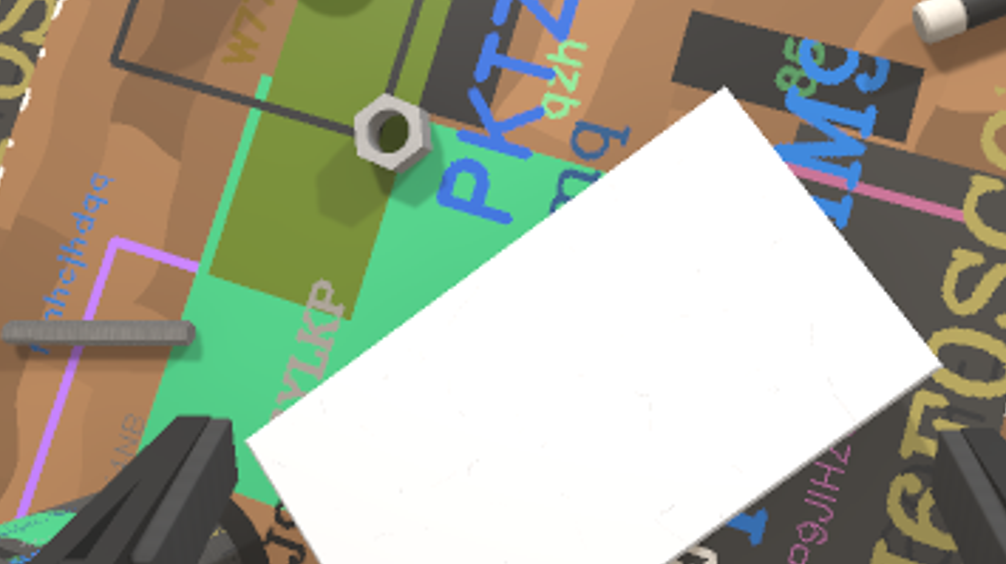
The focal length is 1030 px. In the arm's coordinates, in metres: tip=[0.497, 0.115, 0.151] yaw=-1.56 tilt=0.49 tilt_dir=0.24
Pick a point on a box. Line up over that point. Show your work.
Box: at (588, 403)
Going straight down, the gripper lands at: (634, 387)
Gap right in the image ≈ -0.009 m
Gap up in the image ≈ -0.003 m
Image right, in the arm's axes = (cos(yaw), sin(yaw)) = (cos(-1.56), sin(-1.56)) = (0.011, -1.000)
Image up, in the arm's axes = (-sin(yaw), cos(yaw)) = (1.000, 0.011)
Move = gap right * image right + gap up * image up = -0.009 * (0.011, -1.000) + (-0.003) * (1.000, 0.011) = (-0.003, 0.009) m
New position = tip + move = (0.497, 0.115) + (-0.003, 0.009) = (0.494, 0.124) m
Distance to move = sqrt((-0.003)^2 + 0.009^2) = 0.009 m
Lined up before the move (within 0.02 m)? 0.009 < 0.02, so yes
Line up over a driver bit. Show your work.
Driver bit: at (97, 333)
Going straight down, the gripper lands at: (634, 387)
Gap right in the image ≈ -0.163 m
Gap up in the image ≈ 0.004 m
Image right, in the arm's axes = (cos(yaw), sin(yaw)) = (cos(-1.56), sin(-1.56)) = (0.011, -1.000)
Image up, in the arm's axes = (-sin(yaw), cos(yaw)) = (1.000, 0.011)
Move = gap right * image right + gap up * image up = -0.163 * (0.011, -1.000) + 0.004 * (1.000, 0.011) = (0.002, 0.163) m
New position = tip + move = (0.497, 0.115) + (0.002, 0.163) = (0.499, 0.278) m
Distance to move = sqrt(0.002^2 + 0.163^2) = 0.163 m
Lined up before the move (within 0.02 m)? 0.163 >= 0.02, so no
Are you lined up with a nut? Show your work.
Nut: at (372, 123)
Going straight down, the gripper lands at: (634, 387)
Gap right in the image ≈ -0.082 m
Gap up in the image ≈ 0.064 m
Image right, in the arm's axes = (cos(yaw), sin(yaw)) = (cos(-1.56), sin(-1.56)) = (0.011, -1.000)
Image up, in the arm's axes = (-sin(yaw), cos(yaw)) = (1.000, 0.011)
Move = gap right * image right + gap up * image up = -0.082 * (0.011, -1.000) + 0.064 * (1.000, 0.011) = (0.063, 0.083) m
New position = tip + move = (0.497, 0.115) + (0.063, 0.083) = (0.560, 0.198) m
Distance to move = sqrt(0.063^2 + 0.083^2) = 0.104 m
Lined up (within 0.02 m)? 0.104 >= 0.02, so no
